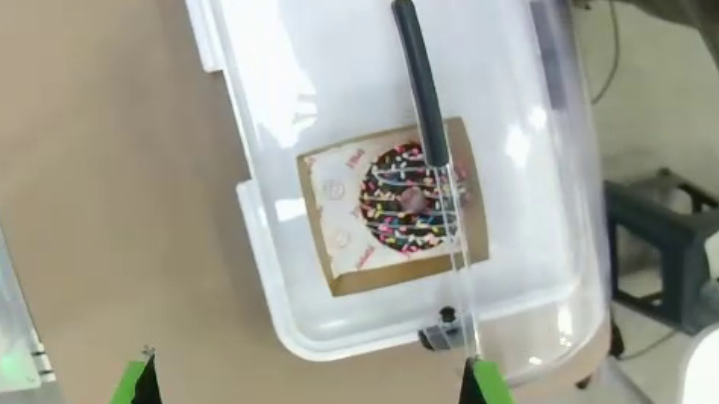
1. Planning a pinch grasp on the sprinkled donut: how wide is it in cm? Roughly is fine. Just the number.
7
